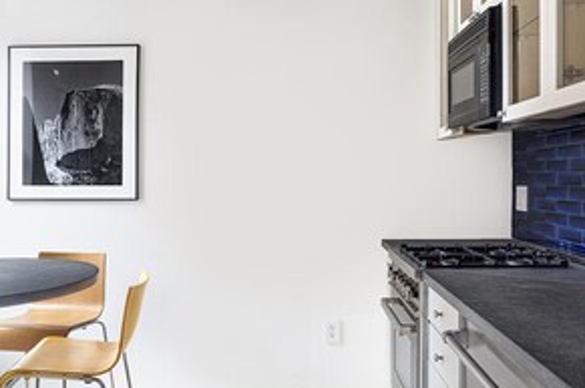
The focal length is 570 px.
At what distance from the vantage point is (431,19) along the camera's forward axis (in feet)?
9.87

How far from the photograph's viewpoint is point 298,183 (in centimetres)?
306

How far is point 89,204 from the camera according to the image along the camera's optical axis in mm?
3054

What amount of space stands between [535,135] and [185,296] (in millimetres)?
1932

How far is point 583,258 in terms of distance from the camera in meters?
2.20

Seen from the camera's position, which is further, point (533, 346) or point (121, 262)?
point (121, 262)

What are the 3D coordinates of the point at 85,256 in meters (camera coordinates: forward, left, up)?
(2.67, 0.99, -0.29)

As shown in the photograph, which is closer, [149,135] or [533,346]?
[533,346]

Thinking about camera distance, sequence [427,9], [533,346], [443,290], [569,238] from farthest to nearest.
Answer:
[427,9] → [569,238] → [443,290] → [533,346]

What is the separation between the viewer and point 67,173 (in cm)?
303

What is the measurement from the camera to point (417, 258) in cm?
231

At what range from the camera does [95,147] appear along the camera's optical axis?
302cm

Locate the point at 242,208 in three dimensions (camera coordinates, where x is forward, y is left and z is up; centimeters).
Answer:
(306, 28, -7)

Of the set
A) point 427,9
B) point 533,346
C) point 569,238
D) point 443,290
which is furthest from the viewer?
point 427,9

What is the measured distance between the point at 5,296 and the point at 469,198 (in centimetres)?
231

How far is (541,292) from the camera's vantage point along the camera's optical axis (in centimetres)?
167

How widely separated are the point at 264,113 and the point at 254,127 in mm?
93

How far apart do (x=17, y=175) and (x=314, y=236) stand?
1.66m

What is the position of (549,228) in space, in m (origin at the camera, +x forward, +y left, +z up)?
(2.60, -1.12, -0.14)

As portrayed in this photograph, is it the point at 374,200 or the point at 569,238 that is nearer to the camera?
the point at 569,238

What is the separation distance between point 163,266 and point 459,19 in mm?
1922

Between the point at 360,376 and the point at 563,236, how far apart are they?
4.17 feet

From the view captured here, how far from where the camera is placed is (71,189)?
9.94 ft
